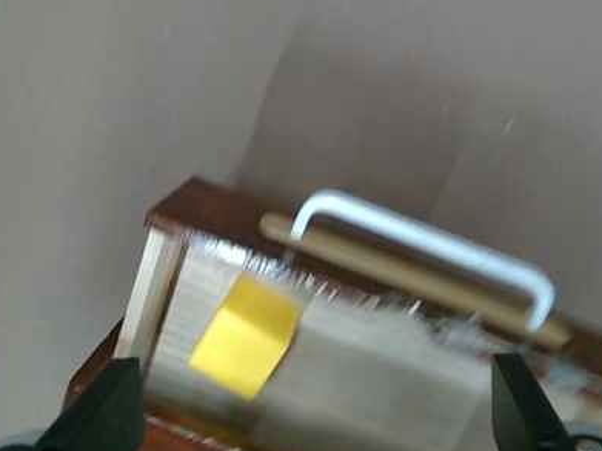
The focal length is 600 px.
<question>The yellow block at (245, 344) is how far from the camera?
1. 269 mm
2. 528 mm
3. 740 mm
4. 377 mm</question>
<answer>4</answer>
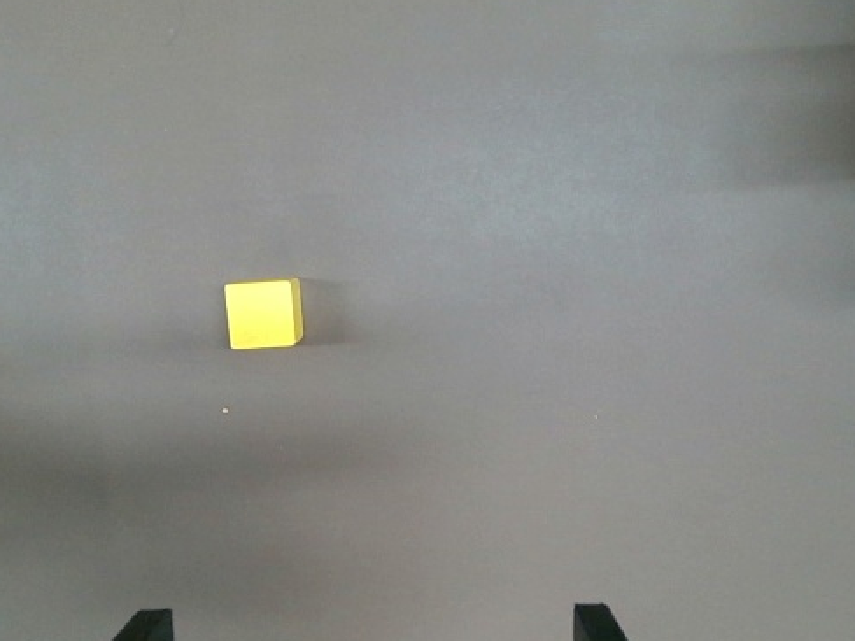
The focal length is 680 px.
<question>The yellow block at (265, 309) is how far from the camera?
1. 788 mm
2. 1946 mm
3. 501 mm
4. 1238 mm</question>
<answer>3</answer>
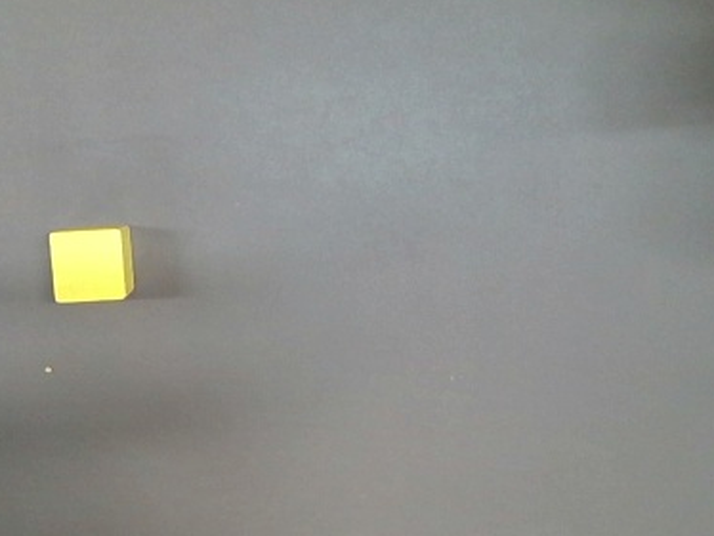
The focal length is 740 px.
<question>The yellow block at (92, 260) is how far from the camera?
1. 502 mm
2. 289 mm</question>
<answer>1</answer>
